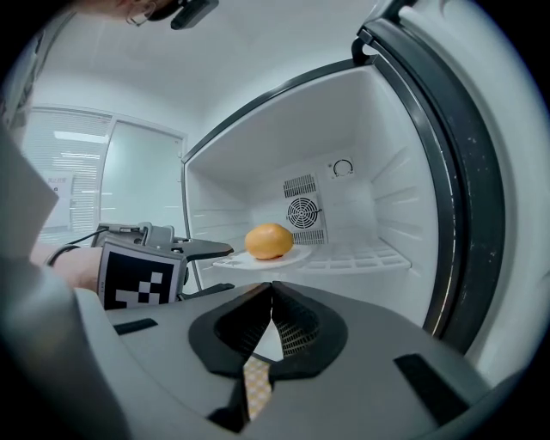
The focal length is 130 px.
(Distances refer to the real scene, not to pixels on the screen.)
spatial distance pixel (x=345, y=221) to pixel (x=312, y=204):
9.6cm
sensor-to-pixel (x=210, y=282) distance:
26.3cm
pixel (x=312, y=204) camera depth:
33.3cm
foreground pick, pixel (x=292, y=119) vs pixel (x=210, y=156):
Pixel (x=292, y=119)
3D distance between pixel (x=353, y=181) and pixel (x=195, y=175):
38.0cm
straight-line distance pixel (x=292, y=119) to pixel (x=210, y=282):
36.4cm
